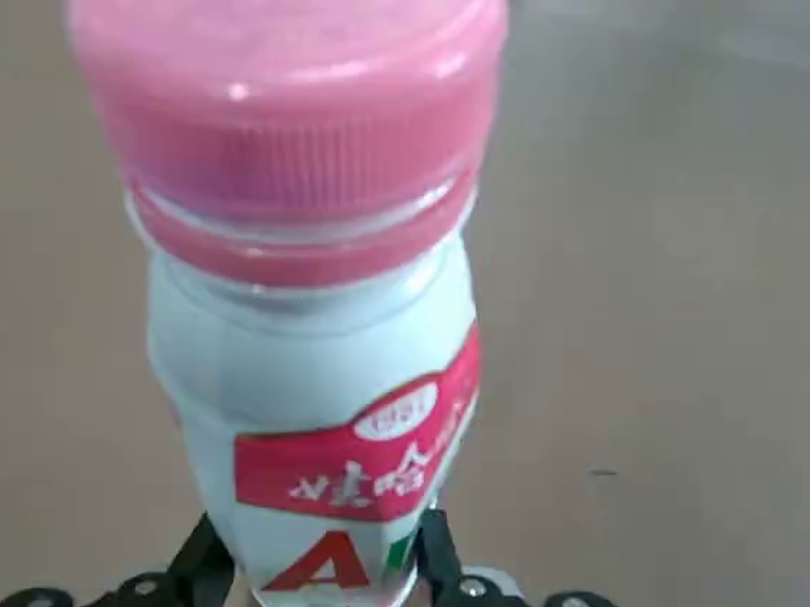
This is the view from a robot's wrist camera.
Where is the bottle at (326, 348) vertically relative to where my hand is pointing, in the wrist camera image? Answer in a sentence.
For the arm to point straight at the bottle at (326, 348), its up/down shift in the gripper's own frame is 62 millimeters up.

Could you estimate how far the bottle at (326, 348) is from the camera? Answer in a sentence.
The bottle at (326, 348) lies at roughly 70 millimeters from the camera.

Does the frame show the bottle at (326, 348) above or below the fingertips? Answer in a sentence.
In the frame, the bottle at (326, 348) is above the fingertips.

